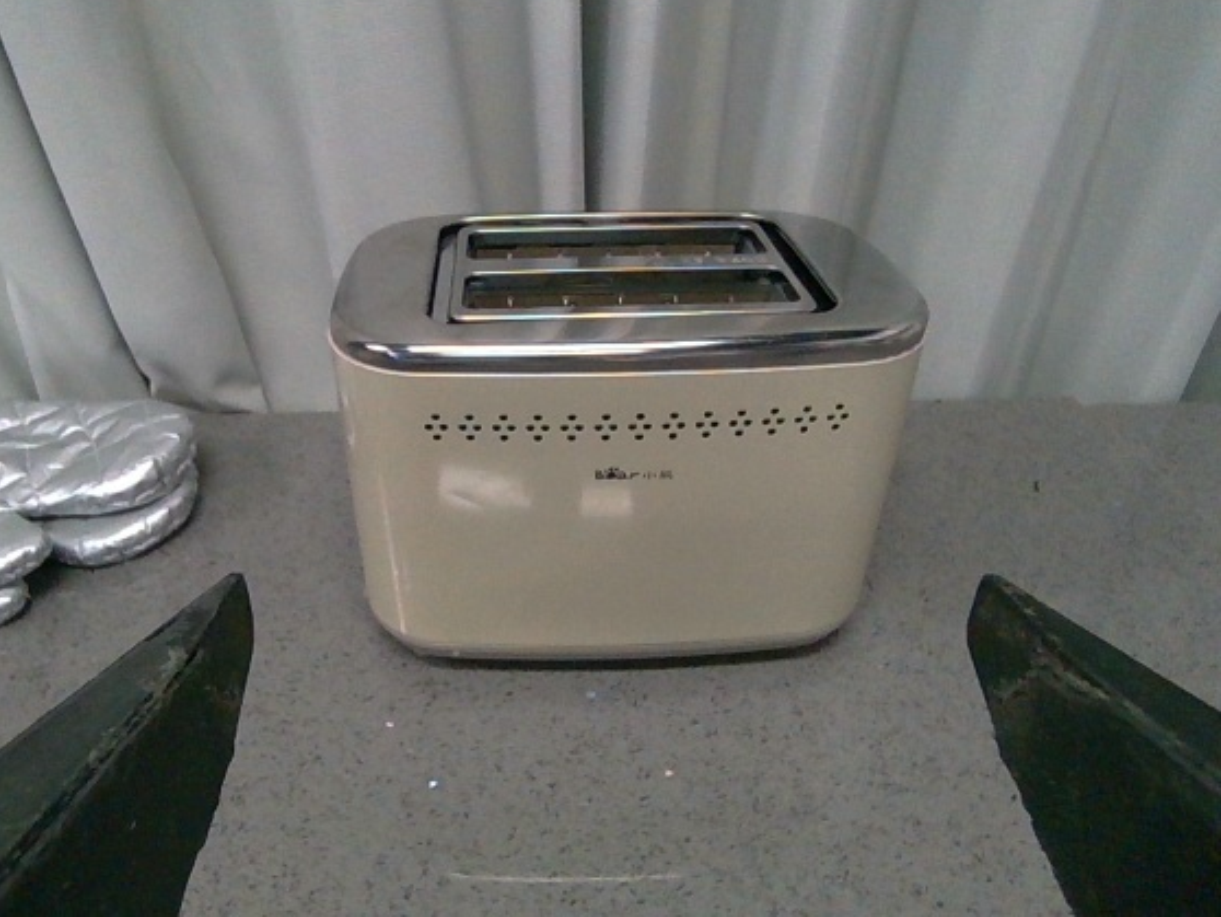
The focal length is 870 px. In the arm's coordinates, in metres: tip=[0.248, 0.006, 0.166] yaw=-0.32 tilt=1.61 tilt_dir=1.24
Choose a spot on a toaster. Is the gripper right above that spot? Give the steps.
Toaster: pixel (626, 447)
Where the gripper would land: below the picture
Offset right in the picture ≈ 0.031 m
Offset up in the picture ≈ 0.223 m
Picture right, in the arm's axes = (cos(yaw), sin(yaw)) = (cos(-0.32), sin(-0.32)) = (0.949, -0.315)
Picture up, in the arm's axes = (-sin(yaw), cos(yaw)) = (0.315, 0.949)
Move = offset right × picture right + offset up × picture up = 0.031 × (0.949, -0.315) + 0.223 × (0.315, 0.949) = (0.100, 0.202) m
Goal = tip + move = (0.248, 0.006) + (0.100, 0.202) = (0.348, 0.208) m
Length of the move = √(0.100² + 0.202²) = 0.225 m
Lined up (within 0.02 m)? 0.225 ≥ 0.02, so no
